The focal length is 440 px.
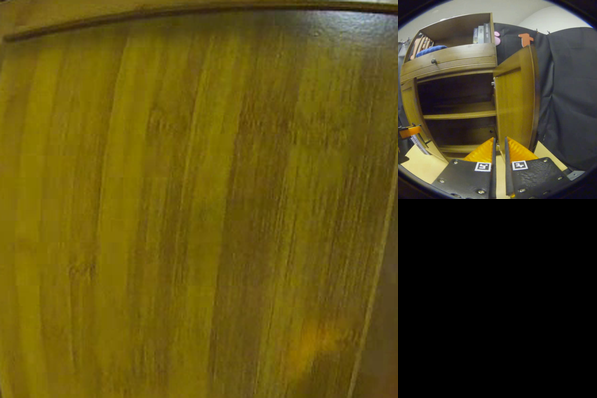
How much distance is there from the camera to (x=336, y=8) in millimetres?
128

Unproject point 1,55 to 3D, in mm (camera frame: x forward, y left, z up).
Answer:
(210, 111, 91)

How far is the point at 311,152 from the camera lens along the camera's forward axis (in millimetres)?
136

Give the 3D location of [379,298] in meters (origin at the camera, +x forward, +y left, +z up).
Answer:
(0.128, -0.058, -0.036)

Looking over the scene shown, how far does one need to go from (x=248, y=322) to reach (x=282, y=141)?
0.074 metres

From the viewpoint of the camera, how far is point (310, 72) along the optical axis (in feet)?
0.443

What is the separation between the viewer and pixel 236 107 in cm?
14.6

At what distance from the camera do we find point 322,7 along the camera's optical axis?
13.0 centimetres

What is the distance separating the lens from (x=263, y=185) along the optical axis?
0.474 ft

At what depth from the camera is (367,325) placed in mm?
131

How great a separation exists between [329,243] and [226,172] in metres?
0.045

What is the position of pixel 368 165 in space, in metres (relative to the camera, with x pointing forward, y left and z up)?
(0.128, -0.052, 0.013)

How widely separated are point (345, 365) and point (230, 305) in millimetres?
49

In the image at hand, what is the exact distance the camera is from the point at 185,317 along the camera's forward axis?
16.1 cm

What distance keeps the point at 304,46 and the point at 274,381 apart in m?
0.137

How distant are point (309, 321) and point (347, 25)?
11.6cm

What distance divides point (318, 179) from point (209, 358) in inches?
3.49

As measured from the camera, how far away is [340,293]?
0.440 feet
